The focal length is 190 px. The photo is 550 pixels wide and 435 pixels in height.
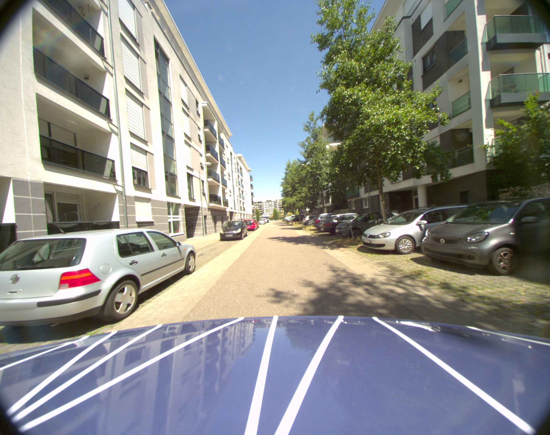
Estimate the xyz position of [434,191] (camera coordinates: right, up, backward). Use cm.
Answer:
(1212, 218, -1478)

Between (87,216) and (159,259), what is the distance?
793cm

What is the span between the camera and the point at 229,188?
32.2 meters

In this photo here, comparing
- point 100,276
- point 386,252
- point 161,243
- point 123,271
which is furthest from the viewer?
point 386,252

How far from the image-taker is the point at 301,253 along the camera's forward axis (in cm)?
857

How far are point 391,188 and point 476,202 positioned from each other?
21.6 ft

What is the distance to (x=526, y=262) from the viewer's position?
13.2 ft

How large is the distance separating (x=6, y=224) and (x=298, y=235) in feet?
47.6

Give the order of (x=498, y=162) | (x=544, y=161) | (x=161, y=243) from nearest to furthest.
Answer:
1. (x=161, y=243)
2. (x=544, y=161)
3. (x=498, y=162)

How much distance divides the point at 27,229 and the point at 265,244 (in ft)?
30.5

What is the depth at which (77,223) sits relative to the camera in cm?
877

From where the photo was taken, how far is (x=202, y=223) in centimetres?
1925

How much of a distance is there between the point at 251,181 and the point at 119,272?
213 feet

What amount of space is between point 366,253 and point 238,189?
36.2m

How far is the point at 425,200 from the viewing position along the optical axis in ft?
45.9

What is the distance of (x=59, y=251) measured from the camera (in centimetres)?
273

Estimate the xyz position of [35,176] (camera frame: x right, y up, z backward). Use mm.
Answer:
(-7455, 1336, -5997)

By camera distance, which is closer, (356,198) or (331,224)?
(331,224)

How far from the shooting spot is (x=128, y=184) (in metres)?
9.79

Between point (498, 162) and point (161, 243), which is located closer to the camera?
point (161, 243)

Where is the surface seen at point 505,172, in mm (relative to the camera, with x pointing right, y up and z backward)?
(11432, 2337, -9607)

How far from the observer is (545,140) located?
7663 millimetres
